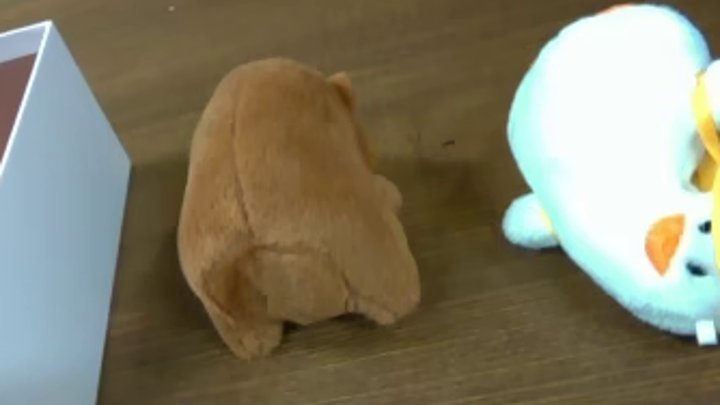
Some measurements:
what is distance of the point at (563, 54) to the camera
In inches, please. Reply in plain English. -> From the viewpoint of this photo, the point at (563, 54) is 10.5 in away.
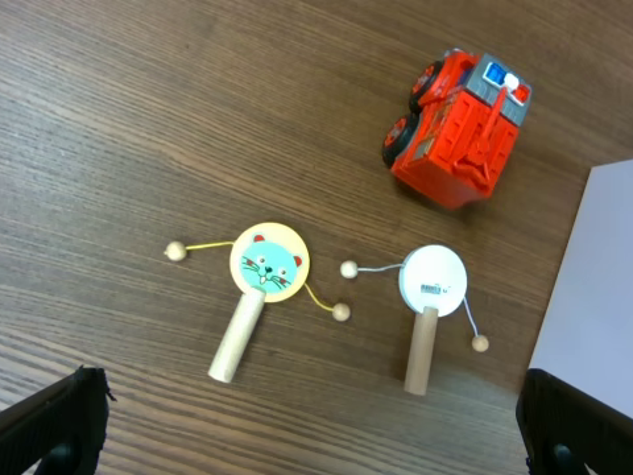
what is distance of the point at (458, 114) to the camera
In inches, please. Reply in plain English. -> From the viewpoint of this photo, the point at (458, 114) is 9.4 in away.
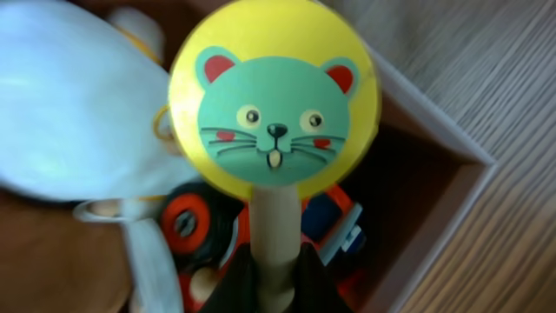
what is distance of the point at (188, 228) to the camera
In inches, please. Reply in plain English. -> From the viewpoint of this photo, the point at (188, 228) is 4.5 in away.
